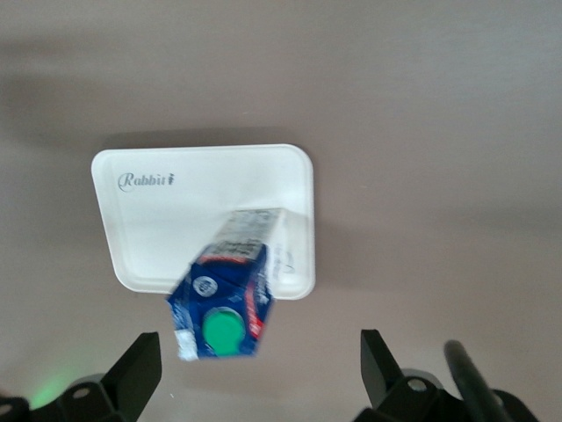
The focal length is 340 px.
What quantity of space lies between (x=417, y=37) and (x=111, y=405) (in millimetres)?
411

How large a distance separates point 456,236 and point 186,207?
1.175ft

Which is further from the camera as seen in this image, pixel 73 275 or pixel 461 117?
pixel 73 275

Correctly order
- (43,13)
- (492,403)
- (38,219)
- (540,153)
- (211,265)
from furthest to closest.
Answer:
(38,219) > (43,13) > (540,153) > (211,265) > (492,403)

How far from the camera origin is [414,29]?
14.24 inches

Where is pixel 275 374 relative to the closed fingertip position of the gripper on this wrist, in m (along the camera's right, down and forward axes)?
(-0.002, 0.205, 0.391)

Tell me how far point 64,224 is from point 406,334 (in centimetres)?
54.0

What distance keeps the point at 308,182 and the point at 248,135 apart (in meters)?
0.095

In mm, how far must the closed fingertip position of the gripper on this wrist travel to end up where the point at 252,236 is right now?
212

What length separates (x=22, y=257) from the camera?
0.557 metres

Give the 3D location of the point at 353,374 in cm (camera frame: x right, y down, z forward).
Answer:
(11.0, 25.4, 52.9)

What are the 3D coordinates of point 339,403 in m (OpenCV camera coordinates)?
(0.092, 0.315, 0.555)

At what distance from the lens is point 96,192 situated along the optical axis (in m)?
0.478

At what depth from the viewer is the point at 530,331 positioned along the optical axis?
1.498 feet

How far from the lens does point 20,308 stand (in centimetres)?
59.6

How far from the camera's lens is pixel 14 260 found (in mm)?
562

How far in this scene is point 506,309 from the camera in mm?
452

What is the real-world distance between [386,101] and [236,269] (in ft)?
0.837

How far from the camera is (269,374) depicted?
557 mm

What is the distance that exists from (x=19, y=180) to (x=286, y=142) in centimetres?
41.3

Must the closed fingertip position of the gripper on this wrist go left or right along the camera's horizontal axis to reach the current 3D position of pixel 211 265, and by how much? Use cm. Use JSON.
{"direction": "left", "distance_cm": 5.4}

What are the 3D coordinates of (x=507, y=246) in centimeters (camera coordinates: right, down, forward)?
(28.1, 4.3, 42.3)

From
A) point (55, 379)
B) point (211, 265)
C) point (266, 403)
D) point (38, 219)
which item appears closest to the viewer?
point (211, 265)

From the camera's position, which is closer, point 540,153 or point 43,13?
point 540,153

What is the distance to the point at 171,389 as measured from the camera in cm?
60.6

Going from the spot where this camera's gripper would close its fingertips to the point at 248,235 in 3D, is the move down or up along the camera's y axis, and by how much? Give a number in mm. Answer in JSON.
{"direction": "up", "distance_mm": 35}

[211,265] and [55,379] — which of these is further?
[55,379]
